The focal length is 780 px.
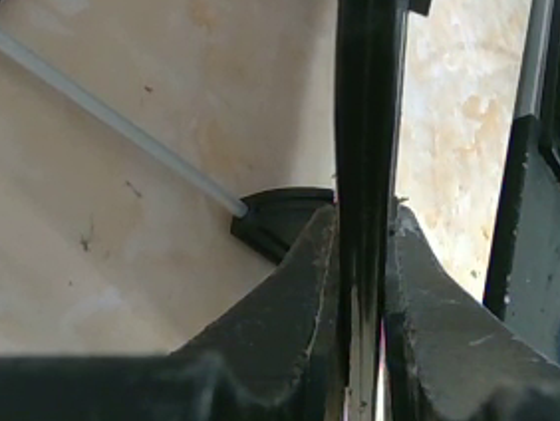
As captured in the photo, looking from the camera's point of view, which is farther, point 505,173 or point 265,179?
point 505,173

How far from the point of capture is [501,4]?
50.6cm

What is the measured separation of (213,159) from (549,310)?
0.854 feet

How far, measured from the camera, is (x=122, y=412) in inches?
1.49

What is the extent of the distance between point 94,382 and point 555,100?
0.51m

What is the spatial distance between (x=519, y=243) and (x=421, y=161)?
0.09 m

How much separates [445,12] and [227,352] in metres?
0.38

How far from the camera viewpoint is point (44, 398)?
0.120 ft

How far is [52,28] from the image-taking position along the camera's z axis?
0.22 metres

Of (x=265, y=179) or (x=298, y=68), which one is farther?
(x=298, y=68)

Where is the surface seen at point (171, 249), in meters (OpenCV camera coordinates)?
(-0.031, 0.011, 0.237)

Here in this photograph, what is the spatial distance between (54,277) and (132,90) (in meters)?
0.06

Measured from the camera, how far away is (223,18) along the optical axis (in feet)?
0.91

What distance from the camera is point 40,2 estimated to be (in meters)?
0.22

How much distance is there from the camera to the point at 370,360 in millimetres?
108

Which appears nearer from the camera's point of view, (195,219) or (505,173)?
(195,219)

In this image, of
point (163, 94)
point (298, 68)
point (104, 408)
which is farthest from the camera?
point (298, 68)

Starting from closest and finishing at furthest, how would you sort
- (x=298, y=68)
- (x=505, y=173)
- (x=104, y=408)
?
(x=104, y=408)
(x=298, y=68)
(x=505, y=173)

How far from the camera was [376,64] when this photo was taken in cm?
7.7

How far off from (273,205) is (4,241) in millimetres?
93

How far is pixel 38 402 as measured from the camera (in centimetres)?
3.6

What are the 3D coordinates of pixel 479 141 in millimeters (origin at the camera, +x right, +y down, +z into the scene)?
(113, -39, 429)

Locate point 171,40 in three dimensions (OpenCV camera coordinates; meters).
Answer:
(-0.035, -0.056, 0.253)
